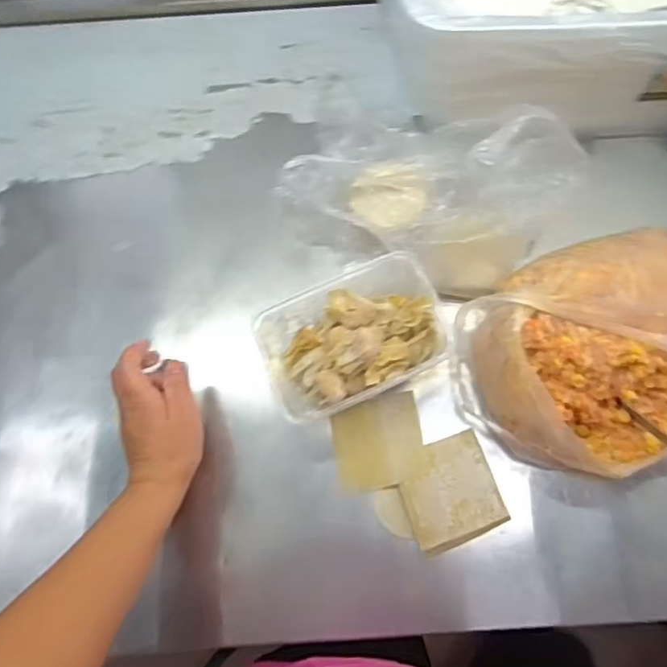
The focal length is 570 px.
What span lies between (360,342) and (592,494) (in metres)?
0.249

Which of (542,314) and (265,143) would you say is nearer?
(542,314)

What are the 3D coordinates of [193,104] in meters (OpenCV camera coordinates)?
(-0.166, -0.277, 0.676)

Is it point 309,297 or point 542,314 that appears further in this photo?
point 309,297

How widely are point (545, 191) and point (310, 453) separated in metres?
0.323

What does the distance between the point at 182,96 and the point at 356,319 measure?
369 millimetres

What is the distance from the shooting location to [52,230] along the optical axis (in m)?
0.652

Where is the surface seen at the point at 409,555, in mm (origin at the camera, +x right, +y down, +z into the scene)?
(71, 192, 538)

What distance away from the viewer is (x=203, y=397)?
24.17 inches

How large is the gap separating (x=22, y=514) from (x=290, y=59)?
0.552 metres

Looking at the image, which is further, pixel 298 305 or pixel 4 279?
pixel 4 279

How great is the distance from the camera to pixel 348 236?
0.581 metres

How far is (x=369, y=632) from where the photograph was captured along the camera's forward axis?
533mm

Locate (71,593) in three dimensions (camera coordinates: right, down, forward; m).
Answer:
(-0.161, 0.157, 0.406)

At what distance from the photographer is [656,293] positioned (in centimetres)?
46.4

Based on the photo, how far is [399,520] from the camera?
1.736ft

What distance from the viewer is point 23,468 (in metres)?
0.600

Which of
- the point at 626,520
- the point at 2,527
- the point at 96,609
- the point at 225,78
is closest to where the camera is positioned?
the point at 96,609

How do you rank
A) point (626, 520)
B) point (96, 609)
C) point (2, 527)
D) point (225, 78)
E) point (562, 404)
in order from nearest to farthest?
point (96, 609), point (562, 404), point (626, 520), point (2, 527), point (225, 78)

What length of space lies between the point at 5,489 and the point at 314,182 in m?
0.412

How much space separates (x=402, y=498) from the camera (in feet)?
1.748

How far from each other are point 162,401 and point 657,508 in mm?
453

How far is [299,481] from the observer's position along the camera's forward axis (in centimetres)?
57.0
